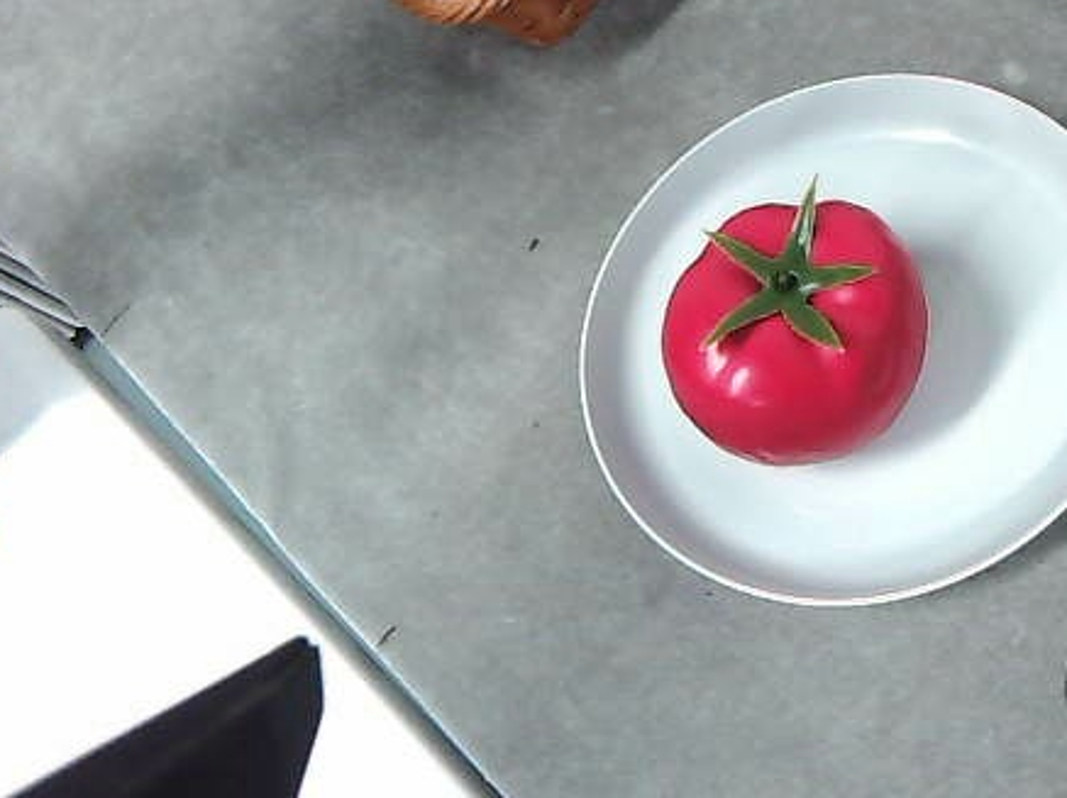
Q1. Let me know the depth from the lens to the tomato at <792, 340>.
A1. about 30.7 centimetres

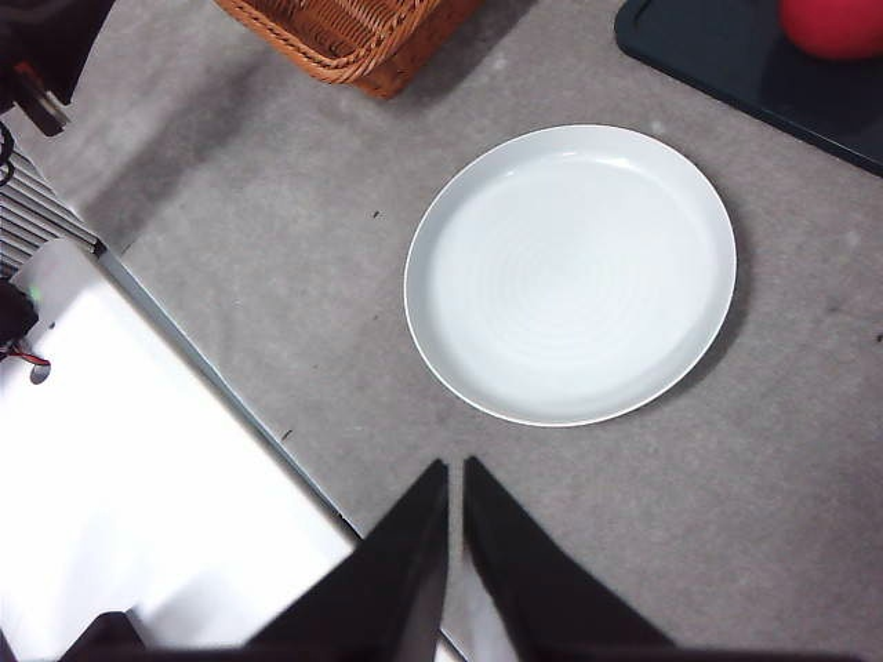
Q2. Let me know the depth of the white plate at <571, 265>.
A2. about 36.6 centimetres

